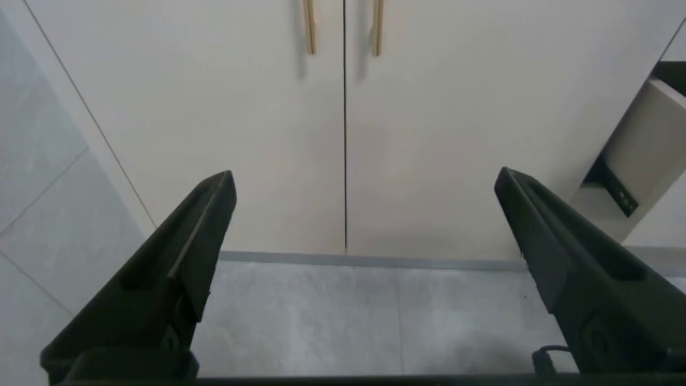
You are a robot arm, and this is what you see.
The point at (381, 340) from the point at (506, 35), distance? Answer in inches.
about 23.0 inches
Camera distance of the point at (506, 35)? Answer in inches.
about 15.9 inches
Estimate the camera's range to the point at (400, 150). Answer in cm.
about 53.3 centimetres
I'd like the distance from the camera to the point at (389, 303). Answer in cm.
about 77.0 centimetres
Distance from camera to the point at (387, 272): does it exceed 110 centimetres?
no
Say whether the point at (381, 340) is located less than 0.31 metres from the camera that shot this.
no
